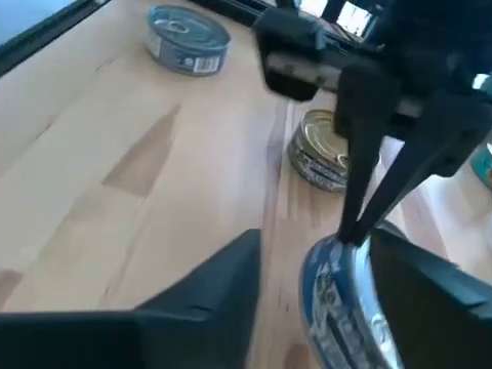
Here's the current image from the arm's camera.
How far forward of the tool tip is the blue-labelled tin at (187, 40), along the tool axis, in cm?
26.4 cm forward.

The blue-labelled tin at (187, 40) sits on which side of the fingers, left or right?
The blue-labelled tin at (187, 40)? left.

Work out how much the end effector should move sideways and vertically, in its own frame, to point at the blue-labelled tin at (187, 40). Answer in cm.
Move 11.2 cm left and 7.5 cm up.

